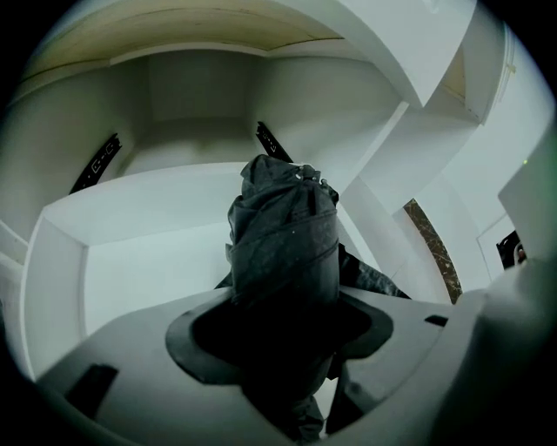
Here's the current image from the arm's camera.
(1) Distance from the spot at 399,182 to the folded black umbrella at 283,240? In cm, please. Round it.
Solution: 75 cm or so.
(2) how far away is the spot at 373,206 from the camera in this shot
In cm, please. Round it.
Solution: Roughly 56 cm.
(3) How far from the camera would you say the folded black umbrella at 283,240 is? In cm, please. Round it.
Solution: 7 cm.
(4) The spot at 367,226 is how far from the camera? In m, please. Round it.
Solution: Roughly 0.47 m.
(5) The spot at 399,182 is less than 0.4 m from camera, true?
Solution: Nope
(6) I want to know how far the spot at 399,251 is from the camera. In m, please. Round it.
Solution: Somewhere near 0.47 m.
